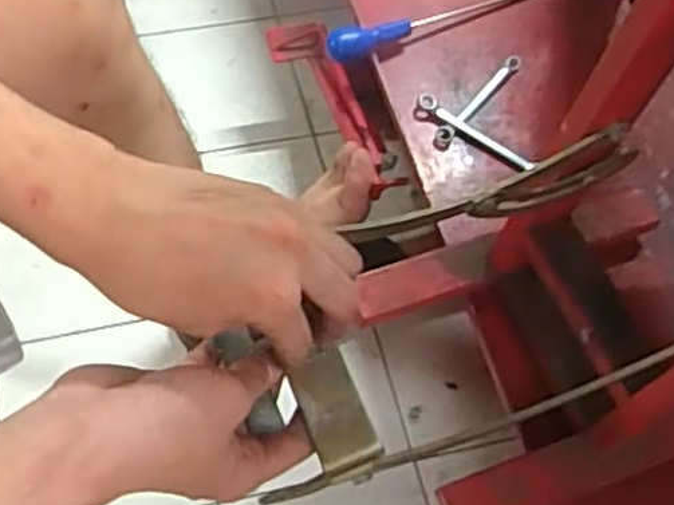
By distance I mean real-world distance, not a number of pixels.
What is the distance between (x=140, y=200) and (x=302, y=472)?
0.16 meters

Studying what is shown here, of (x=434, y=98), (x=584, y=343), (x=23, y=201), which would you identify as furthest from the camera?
(x=434, y=98)

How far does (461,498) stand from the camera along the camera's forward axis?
63.5 centimetres

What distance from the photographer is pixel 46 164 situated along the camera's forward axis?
325mm

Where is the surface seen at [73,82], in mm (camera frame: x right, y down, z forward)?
(-143, -92, 434)

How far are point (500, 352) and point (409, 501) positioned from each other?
0.20m

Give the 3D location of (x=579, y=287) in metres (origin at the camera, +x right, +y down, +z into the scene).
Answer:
(0.178, 0.025, 0.643)

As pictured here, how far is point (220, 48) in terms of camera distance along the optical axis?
1051 millimetres

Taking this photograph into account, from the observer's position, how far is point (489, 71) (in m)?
0.84

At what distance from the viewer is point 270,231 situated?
1.108ft

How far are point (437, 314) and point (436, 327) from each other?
16 millimetres

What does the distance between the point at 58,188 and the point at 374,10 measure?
615mm

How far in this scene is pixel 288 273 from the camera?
1.103 feet

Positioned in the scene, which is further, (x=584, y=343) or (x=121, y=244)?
(x=584, y=343)

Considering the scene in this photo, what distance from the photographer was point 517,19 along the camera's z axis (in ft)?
2.87

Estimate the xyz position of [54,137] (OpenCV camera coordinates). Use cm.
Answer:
(-11.7, -4.7, 33.1)

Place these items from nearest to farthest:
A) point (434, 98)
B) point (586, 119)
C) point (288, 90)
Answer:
point (586, 119) → point (434, 98) → point (288, 90)

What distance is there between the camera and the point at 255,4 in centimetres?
107.9

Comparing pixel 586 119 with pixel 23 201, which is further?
pixel 586 119

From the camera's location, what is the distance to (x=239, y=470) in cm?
38.4

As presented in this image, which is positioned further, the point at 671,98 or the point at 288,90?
the point at 288,90

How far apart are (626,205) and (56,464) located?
0.58 metres

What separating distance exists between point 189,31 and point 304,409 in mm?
759
